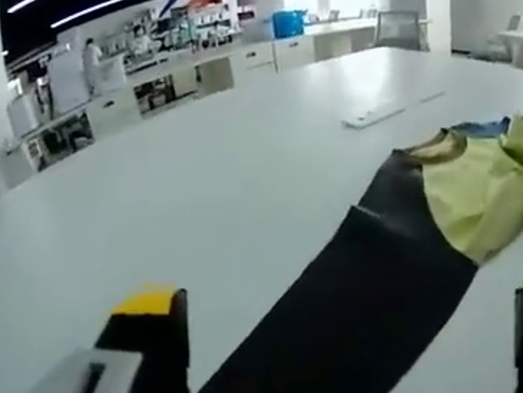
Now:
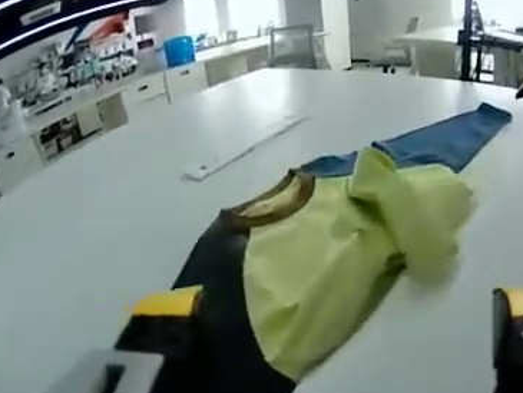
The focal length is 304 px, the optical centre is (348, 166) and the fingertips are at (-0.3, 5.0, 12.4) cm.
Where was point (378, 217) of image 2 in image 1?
out of view
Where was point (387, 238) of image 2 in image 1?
out of view
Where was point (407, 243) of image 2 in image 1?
out of view
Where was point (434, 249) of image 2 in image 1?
out of view
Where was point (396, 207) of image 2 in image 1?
out of view
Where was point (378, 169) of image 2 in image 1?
out of view
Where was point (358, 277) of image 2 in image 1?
[520, 199]
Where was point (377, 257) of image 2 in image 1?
out of view
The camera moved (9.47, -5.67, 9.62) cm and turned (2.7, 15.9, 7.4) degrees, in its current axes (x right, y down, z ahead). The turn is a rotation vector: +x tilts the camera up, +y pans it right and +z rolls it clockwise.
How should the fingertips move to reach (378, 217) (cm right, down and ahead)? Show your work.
Match in image 1: out of view, so can't triangulate
Depth ≈ 28.1 cm
Right of the camera ≈ 2.9 cm
Down from the camera ≈ 4.8 cm
From the fingertips = (right, down, depth) − fingertips = (2.9, 4.8, 28.1) − (-0.3, 5.0, 12.4) = (3.2, -0.2, 15.7) cm
Between the fingers? no
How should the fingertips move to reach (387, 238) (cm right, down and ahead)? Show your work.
Match in image 1: out of view, so can't triangulate
Depth ≈ 26.0 cm
Right of the camera ≈ 3.5 cm
Down from the camera ≈ 6.4 cm
From the fingertips = (right, down, depth) − fingertips = (3.5, 6.4, 26.0) − (-0.3, 5.0, 12.4) = (3.8, 1.4, 13.6) cm
Between the fingers? no
